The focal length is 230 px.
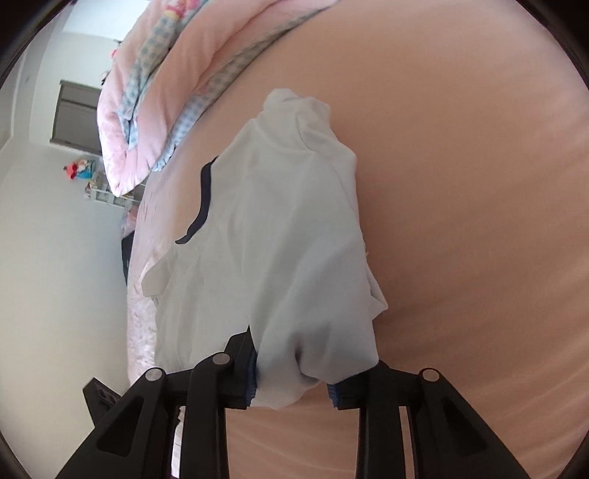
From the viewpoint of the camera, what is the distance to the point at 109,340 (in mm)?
1371

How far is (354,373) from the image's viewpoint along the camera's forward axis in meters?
0.071

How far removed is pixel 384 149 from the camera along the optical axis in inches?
4.90

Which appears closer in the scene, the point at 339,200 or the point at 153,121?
the point at 339,200

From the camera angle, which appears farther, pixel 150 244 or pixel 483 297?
pixel 150 244

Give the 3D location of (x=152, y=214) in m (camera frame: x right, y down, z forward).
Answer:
(-0.492, -0.143, 0.671)

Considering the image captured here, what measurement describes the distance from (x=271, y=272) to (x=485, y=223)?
0.103 meters

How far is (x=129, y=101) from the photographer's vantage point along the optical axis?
0.384 meters

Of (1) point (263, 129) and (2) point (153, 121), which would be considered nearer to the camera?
(1) point (263, 129)

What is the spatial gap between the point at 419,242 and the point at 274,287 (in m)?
0.075

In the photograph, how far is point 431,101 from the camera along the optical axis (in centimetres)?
10.1

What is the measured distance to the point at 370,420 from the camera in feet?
0.162

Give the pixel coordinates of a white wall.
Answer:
(55, 239)

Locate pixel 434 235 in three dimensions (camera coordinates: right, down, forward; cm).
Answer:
(6.9, -1.0, 9.7)

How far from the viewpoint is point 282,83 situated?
0.240 metres

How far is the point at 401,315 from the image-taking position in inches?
3.99

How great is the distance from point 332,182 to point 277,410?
0.163 meters

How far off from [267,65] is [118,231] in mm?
2332
